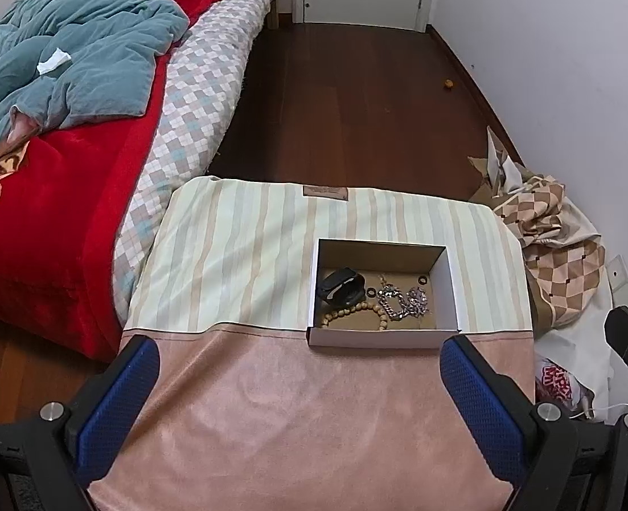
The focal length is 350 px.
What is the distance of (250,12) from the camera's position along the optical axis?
1.05 meters

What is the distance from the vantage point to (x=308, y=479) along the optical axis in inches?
13.85

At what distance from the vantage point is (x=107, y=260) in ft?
1.47

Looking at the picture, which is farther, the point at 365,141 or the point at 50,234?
the point at 365,141

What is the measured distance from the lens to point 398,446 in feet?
1.23

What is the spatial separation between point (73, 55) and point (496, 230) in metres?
1.02

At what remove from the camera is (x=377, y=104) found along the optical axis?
1.49m

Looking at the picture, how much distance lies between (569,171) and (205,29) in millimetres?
1278

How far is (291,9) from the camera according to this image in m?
1.94

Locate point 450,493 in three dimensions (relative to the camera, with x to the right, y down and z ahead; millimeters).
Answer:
(173, 298, 339)

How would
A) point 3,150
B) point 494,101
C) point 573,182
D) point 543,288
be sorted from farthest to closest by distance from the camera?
point 494,101
point 573,182
point 543,288
point 3,150

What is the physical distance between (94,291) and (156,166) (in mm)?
248

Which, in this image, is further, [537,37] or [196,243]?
[537,37]

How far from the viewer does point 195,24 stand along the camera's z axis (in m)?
0.91

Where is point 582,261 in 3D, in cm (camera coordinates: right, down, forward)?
(73.0, 2.8, 74.2)

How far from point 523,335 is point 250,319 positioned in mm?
403

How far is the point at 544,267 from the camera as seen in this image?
0.82m

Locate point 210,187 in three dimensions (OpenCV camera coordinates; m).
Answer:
(-0.174, -0.114, 0.567)

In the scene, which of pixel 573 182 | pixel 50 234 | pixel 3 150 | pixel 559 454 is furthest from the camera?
pixel 573 182

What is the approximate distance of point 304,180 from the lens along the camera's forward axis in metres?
1.21

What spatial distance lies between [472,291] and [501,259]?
85 millimetres

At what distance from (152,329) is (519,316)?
0.54 m
